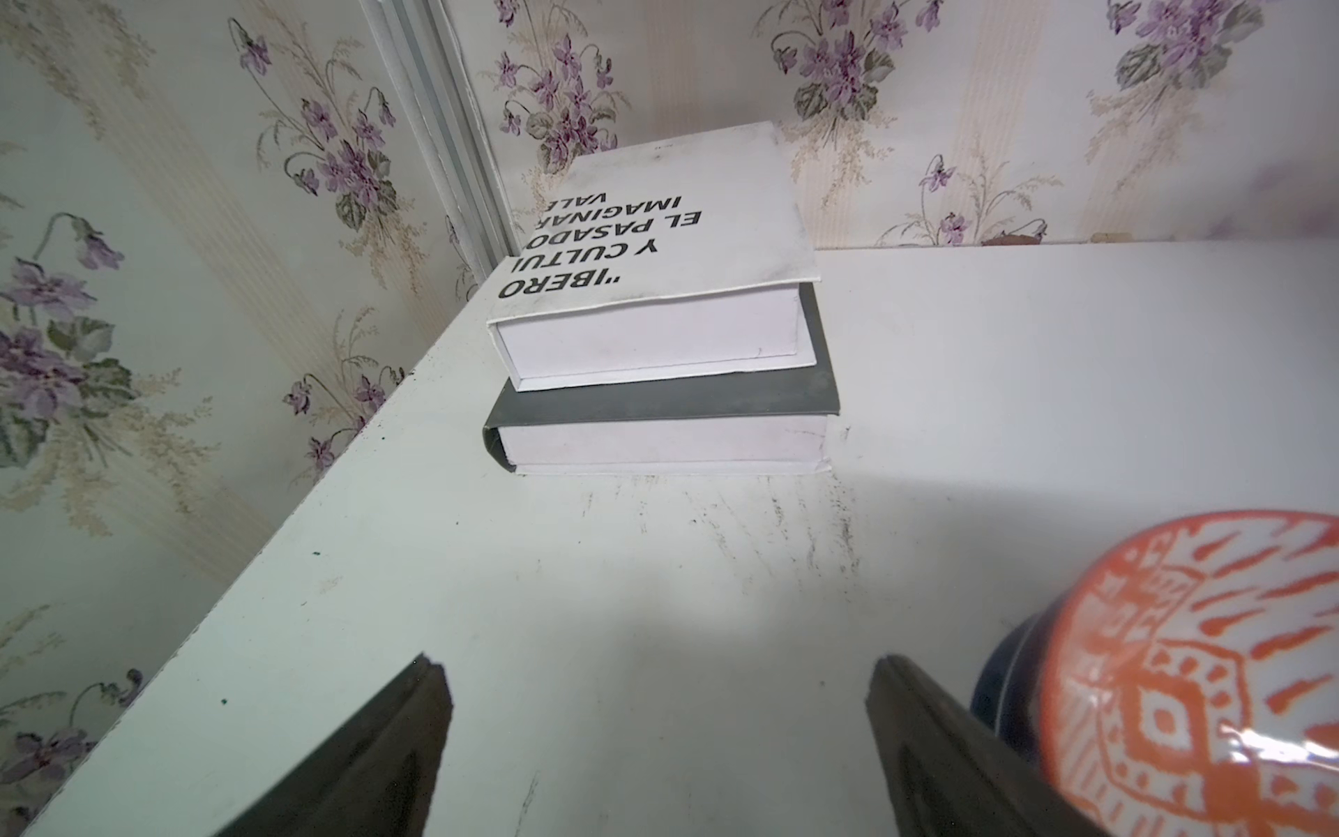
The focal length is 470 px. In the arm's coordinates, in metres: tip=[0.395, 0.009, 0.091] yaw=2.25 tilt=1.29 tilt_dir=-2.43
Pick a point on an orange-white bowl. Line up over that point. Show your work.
Orange-white bowl: at (1194, 674)
Where the gripper would land: (693, 783)
Error right in the image ≈ 0.124 m
Error up in the image ≈ 0.006 m
Image right, in the arm's axes = (cos(yaw), sin(yaw)) = (cos(2.25), sin(2.25)) = (-0.628, 0.778)
Image up, in the arm's axes = (-sin(yaw), cos(yaw)) = (-0.778, -0.628)
Move = error right · image right + error up · image up = 0.124 · (-0.628, 0.778) + 0.006 · (-0.778, -0.628) = (-0.083, 0.093) m
Goal = tip + move = (0.395, 0.009) + (-0.083, 0.093) = (0.312, 0.102) m
Length of the move = √((-0.083)² + 0.093²) = 0.125 m
Lined up to begin with (within 0.02 m)? 0.125 ≥ 0.02, so no
